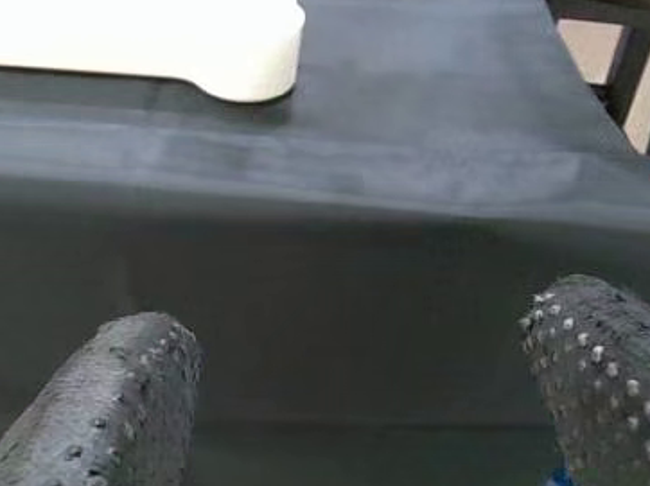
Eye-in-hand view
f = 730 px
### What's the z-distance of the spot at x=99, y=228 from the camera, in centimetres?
~34.2 cm

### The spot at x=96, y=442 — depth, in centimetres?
~6.7 cm

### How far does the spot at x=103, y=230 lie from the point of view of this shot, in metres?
~0.343 m

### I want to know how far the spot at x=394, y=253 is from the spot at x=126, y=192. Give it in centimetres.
~12.8 cm

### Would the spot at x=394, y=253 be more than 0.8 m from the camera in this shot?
no

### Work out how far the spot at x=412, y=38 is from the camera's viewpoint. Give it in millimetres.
~463 mm

